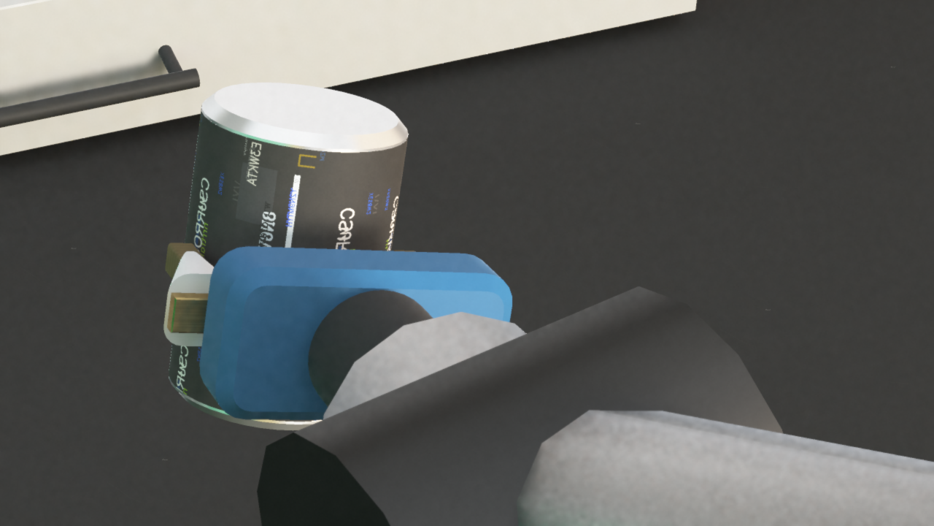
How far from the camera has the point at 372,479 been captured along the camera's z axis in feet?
2.283

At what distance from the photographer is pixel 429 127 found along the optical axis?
1.600 m

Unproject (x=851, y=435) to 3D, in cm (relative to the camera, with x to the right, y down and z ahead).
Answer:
(20.4, 9.1, 142.2)

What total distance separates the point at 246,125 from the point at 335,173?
35 millimetres

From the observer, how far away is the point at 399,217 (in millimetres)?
1538

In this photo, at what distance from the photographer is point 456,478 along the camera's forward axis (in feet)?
2.289

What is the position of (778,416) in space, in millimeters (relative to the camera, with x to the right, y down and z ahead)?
(167, 82, 1430)

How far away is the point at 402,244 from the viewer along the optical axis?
1.520 metres

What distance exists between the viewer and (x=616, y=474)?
68.1 centimetres

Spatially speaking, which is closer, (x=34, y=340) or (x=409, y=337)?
(x=409, y=337)

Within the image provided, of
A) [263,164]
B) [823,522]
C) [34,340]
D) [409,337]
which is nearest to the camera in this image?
[823,522]

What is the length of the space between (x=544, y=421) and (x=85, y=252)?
824mm

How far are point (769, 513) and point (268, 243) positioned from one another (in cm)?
33.1

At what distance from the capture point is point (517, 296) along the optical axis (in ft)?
4.893

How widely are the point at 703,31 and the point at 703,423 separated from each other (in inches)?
39.60

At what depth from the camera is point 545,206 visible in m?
1.551

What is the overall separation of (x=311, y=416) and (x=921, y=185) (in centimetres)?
77.0

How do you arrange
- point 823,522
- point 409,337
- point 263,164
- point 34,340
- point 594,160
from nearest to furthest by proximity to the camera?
point 823,522 → point 409,337 → point 263,164 → point 34,340 → point 594,160

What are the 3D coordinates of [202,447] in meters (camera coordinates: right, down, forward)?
(-0.138, 0.096, 1.394)

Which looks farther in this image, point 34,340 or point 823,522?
point 34,340

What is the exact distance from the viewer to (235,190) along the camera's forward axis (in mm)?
928

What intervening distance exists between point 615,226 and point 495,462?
0.844m

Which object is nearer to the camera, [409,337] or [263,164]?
[409,337]
